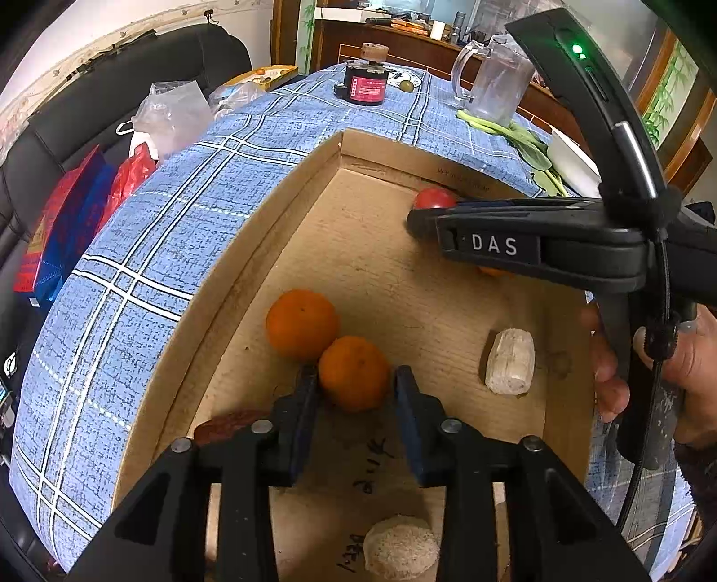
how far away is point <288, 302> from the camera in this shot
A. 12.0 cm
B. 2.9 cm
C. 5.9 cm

A

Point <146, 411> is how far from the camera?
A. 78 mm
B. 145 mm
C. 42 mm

A

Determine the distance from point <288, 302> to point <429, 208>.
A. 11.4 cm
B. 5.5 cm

A

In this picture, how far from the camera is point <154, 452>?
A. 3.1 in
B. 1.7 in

A

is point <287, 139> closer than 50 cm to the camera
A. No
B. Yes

B

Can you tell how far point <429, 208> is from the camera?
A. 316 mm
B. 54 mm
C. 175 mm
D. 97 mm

C

